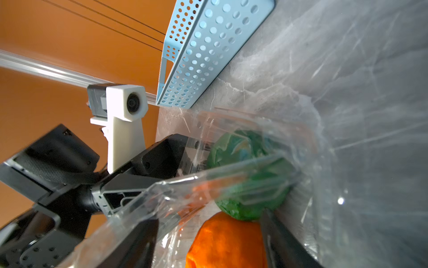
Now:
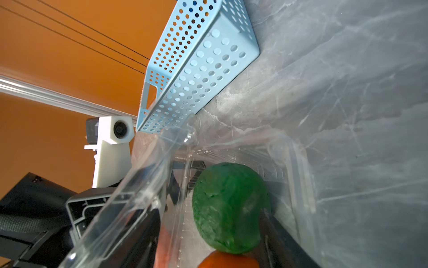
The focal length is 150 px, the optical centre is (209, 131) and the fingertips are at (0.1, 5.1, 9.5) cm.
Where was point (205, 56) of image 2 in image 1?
[214, 15]
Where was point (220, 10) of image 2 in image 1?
out of view
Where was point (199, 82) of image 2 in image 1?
[210, 47]
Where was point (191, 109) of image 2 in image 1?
[205, 78]
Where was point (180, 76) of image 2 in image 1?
[190, 41]
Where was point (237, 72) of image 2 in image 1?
[251, 31]
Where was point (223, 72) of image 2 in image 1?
[234, 32]
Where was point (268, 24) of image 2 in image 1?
out of view
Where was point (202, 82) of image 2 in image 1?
[213, 47]
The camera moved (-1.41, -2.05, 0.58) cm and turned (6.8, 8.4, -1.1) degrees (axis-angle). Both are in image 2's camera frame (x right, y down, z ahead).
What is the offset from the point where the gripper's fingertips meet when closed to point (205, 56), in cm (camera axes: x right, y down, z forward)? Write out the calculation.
Match in image 1: (214, 15)
Lens distortion: small, but non-square pixels can throw off triangulation
Depth by eye ≈ 19.1 cm
Right of the camera ≈ -0.6 cm
Down from the camera ≈ -8.9 cm
Offset = (right, down, depth) - fingertips = (-0.6, -8.9, 19.1) - (0.1, 5.1, 9.5) = (-0.7, -14.0, 9.6) cm
Is that point where the fingertips would close? no
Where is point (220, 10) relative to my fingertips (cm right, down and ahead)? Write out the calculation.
Match in image 1: out of view, so can't triangulate
Depth by eye ≈ 14.9 cm
Right of the camera ≈ 1.0 cm
Down from the camera ≈ -11.2 cm
Offset = (right, down, depth) - fingertips = (1.0, -11.2, 14.9) - (0.1, 5.1, 9.5) = (0.9, -16.3, 5.4) cm
Is that point where the fingertips would close? no
